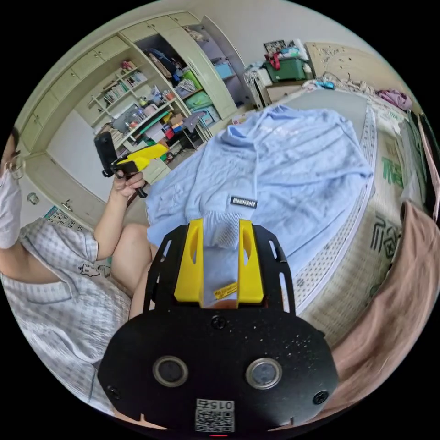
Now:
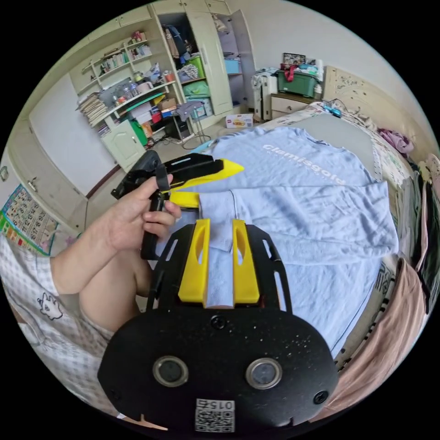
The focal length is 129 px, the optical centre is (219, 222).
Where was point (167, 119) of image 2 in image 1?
[179, 133]
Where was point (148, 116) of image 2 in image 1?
[161, 134]
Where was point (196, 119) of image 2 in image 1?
[205, 127]
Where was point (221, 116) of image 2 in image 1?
[228, 119]
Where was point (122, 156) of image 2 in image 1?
[145, 172]
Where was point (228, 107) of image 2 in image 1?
[233, 109]
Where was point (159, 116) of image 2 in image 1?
[171, 132]
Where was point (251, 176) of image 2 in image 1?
[217, 162]
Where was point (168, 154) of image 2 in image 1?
hidden
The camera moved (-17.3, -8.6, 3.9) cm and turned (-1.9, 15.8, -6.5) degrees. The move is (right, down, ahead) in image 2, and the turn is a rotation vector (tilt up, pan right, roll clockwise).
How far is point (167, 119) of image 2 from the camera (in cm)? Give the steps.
In image 1: (179, 133)
Lens distortion: too large to triangulate
Depth ~ 151.0 cm
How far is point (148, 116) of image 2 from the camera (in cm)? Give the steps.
In image 1: (161, 134)
Lens distortion: too large to triangulate
Depth ~ 139.1 cm
